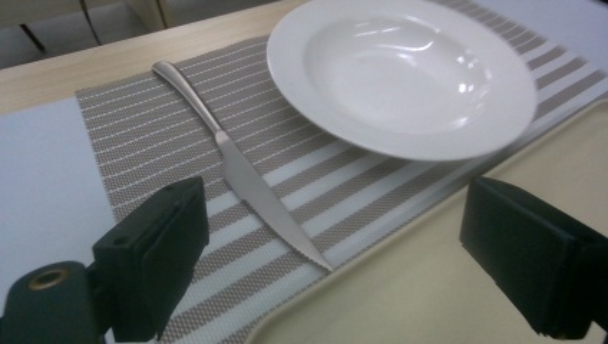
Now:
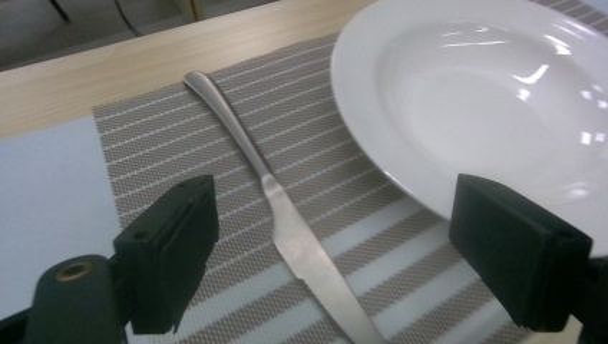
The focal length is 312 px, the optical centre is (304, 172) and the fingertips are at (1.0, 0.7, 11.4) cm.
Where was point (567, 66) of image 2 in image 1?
[445, 41]
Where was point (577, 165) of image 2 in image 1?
[458, 107]
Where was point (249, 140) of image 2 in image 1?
[206, 109]
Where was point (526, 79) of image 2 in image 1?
[419, 53]
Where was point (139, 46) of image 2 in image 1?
[115, 48]
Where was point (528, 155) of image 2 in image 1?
[423, 105]
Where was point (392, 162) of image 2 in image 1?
[322, 118]
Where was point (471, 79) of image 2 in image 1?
[378, 57]
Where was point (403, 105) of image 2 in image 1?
[329, 79]
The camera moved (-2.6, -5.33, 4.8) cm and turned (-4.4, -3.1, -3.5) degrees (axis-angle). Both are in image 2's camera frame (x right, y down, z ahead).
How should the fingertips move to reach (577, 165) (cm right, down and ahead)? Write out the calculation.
Same point in image 1: (458, 107)
Lens distortion: small
With the camera's turn undone = (458, 107) rotated by (4.4, 3.1, 3.5) degrees = (487, 90)
Parallax in x = 487 - 577 = -90 px
Pixels from centre = 487 - 304 = 183 px
Depth = (focal length × move right - pixels from centre × move ahead) / parallax = (312 × (-2.6) - 183 × 4.8) / (-90) = (-811.2 - 878.4) / (-90) = -1689.6 / (-90) = 18.8 cm
Right of the camera ≈ 16.6 cm
Down from the camera ≈ -0.4 cm
From the fingertips = (right, down, depth) - fingertips = (16.6, -0.4, 18.8) - (1.0, 0.7, 11.4) = (15.6, -1.1, 7.4) cm
Would closing now pinch that exact spot? no
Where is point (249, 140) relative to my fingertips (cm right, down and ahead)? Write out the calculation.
Same point in image 1: (206, 109)
Lens distortion: small
With the camera's turn undone = (206, 109) rotated by (4.4, 3.1, 3.5) degrees = (227, 79)
Parallax in y = 79 - 140 = -61 px
Pixels from centre = 79 - 172 = -93 px
Depth = (focal length × move down - pixels from centre × move ahead) / parallax = (312 × (-5.33) - (-93) × 4.8) / (-61) = (-1662.96 - (-446.4)) / (-61) = -1216.56 / (-61) = 19.9 cm
Right of the camera = (x - centre x) × depth / focal length = (249 - 304) × 19.9 / 312 = -3.5 cm
Down from the camera = (y - centre y) × depth / focal length = (140 - 172) × 19.9 / 312 = -2.0 cm
From the fingertips = (right, down, depth) - fingertips = (-3.5, -2.0, 19.9) - (1.0, 0.7, 11.4) = (-4.5, -2.7, 8.5) cm
Would closing now pinch that exact spot? no
